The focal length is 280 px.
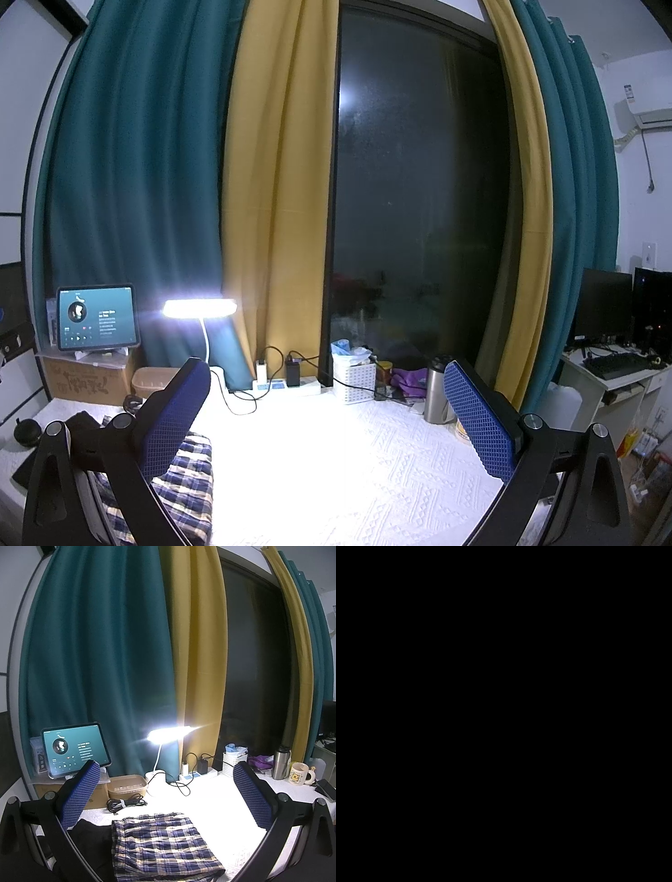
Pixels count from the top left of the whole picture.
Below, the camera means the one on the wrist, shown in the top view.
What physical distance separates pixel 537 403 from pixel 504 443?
1147 millimetres

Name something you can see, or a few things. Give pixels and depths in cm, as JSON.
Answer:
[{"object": "lit desk lamp", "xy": [199, 308], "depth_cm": 52.3}, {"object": "white table cover", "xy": [375, 469], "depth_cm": 43.8}]

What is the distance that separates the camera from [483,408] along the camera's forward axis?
7.5 centimetres

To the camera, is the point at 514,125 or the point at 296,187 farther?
the point at 514,125

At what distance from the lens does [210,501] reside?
306 millimetres

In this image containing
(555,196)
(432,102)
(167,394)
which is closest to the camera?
(167,394)

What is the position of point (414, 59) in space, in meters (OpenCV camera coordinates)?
(0.293, -0.779, 0.774)

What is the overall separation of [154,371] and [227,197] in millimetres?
515

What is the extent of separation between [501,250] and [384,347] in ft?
1.698

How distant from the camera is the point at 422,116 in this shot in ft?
2.672

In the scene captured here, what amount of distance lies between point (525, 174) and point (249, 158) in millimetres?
820

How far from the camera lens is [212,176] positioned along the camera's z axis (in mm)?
546

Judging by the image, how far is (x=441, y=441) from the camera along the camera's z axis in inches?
20.12

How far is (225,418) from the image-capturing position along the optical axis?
0.574m

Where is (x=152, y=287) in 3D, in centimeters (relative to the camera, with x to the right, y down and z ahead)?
(-46.2, 3.5, 59.7)

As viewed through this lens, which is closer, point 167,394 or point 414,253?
point 167,394

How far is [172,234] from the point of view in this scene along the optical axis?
0.605 metres

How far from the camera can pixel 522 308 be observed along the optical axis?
2.395 ft
